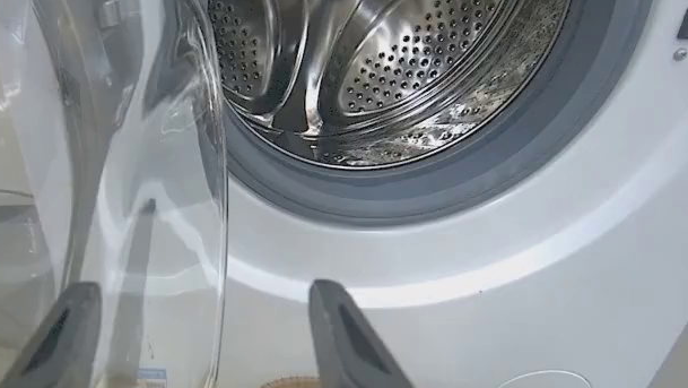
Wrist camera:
the spot at (x=338, y=171) depth estimate = 20.2 in.
d(the spot at (x=469, y=19), the spot at (x=338, y=171)) = 14.8 in.
distance camera to the spot at (x=445, y=352) = 22.7 in.
